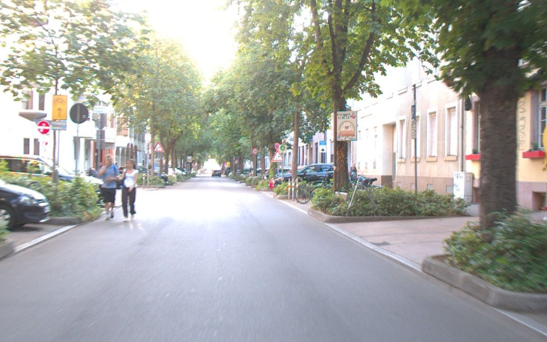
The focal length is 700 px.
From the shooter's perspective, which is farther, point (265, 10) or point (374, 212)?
point (374, 212)

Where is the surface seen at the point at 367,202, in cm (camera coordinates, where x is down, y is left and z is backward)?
(93, -289, -2150)

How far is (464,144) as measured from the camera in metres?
27.6

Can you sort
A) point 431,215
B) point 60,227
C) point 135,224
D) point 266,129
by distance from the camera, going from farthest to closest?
point 266,129 → point 431,215 → point 135,224 → point 60,227

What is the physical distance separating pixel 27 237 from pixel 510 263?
407 inches

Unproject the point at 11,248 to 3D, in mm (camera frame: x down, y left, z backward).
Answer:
(1248, 4430, -11884)

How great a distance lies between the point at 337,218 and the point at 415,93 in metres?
16.4

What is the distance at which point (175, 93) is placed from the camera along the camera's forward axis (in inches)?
1938

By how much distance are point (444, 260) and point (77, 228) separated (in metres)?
10.2

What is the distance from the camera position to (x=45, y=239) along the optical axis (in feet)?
48.0

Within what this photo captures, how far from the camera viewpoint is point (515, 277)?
8332 millimetres

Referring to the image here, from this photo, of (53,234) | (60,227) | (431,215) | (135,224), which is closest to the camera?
(53,234)

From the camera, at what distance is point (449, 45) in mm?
9812

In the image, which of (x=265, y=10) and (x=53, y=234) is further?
(x=265, y=10)

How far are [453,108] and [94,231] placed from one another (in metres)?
17.5

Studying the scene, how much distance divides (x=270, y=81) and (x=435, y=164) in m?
8.26

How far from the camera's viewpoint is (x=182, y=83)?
50350 millimetres

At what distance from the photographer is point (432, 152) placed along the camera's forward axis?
32053 millimetres

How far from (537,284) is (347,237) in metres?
8.22

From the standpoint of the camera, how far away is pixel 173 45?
1908 inches

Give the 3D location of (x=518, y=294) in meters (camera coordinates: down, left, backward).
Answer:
(1.29, -2.69, -7.70)

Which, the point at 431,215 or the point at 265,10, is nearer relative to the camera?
the point at 265,10

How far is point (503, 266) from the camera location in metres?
8.62
